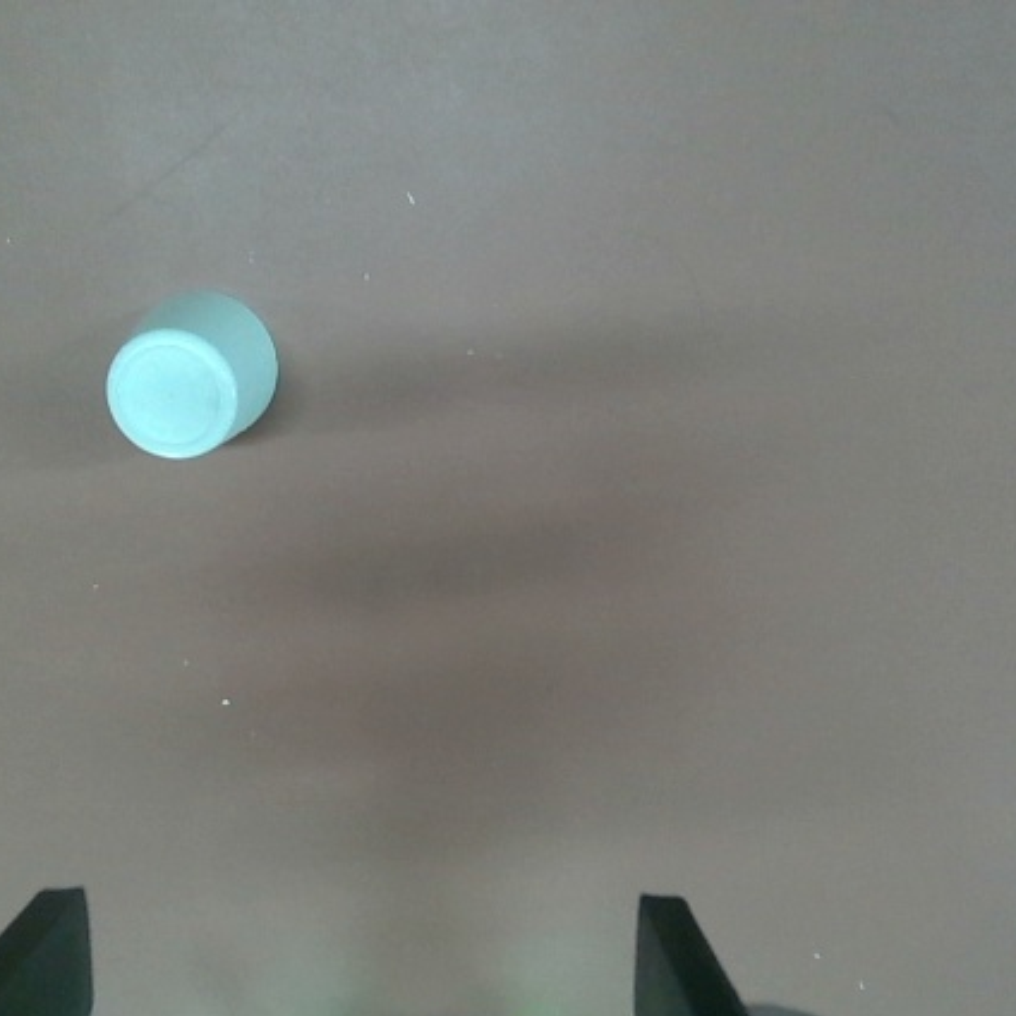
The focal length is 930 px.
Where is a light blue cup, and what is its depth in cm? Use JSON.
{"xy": [192, 382], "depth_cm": 39.7}
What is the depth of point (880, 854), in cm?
60.7
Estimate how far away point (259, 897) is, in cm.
60.2
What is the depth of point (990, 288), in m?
0.476
